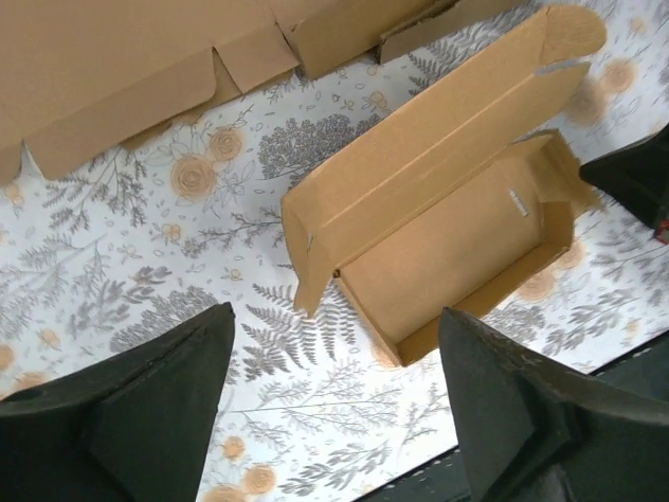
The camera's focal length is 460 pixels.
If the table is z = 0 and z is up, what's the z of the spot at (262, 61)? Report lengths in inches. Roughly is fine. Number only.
1

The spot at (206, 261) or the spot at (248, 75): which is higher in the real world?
spot at (248, 75)

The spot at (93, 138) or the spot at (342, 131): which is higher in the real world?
spot at (93, 138)

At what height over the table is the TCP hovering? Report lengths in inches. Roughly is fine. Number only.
10

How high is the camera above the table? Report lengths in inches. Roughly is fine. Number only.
16

